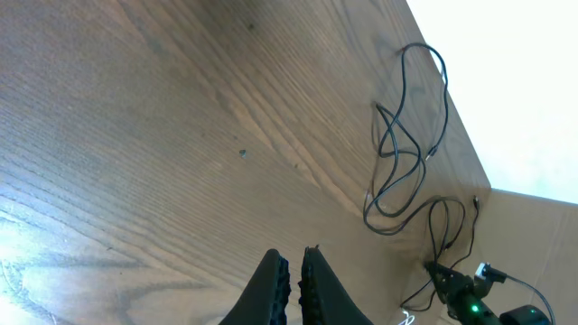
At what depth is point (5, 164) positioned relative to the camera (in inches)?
8.77

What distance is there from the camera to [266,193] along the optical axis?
14.90 inches

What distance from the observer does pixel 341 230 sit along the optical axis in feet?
1.585

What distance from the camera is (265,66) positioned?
13.68 inches

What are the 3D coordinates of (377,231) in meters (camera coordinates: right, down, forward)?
(0.162, 0.130, 0.550)

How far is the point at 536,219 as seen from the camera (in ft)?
2.567

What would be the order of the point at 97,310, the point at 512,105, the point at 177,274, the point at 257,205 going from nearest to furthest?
the point at 97,310 < the point at 177,274 < the point at 257,205 < the point at 512,105

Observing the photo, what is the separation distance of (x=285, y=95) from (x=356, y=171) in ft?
0.616

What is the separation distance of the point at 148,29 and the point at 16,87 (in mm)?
111

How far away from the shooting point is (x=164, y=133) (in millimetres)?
290

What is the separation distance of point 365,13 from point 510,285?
0.768 metres

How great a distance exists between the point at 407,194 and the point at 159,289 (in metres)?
0.479

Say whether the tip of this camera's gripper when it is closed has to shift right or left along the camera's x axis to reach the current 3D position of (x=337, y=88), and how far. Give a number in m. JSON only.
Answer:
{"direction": "right", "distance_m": 0.067}

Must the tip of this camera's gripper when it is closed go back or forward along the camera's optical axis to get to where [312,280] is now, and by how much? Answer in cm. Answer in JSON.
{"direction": "back", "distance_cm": 2.3}

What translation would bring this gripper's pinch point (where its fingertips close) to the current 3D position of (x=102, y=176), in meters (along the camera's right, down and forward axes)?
(-0.170, -0.021, 0.167)

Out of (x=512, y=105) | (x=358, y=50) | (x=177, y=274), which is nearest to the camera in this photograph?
(x=177, y=274)

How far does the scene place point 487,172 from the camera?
838mm

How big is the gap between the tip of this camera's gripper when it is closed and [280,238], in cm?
31.8

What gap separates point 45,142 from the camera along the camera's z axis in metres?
0.235

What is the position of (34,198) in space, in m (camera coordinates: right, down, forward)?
(-0.209, 0.029, 0.236)

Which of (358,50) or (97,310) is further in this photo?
(358,50)

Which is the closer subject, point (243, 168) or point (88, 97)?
point (88, 97)

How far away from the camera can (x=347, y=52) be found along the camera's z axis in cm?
42.8

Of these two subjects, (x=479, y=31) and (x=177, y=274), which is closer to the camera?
(x=177, y=274)

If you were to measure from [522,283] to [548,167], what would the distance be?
0.983ft

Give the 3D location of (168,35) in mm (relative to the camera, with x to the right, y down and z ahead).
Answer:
(-118, -121, 278)

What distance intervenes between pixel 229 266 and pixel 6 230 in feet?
0.696
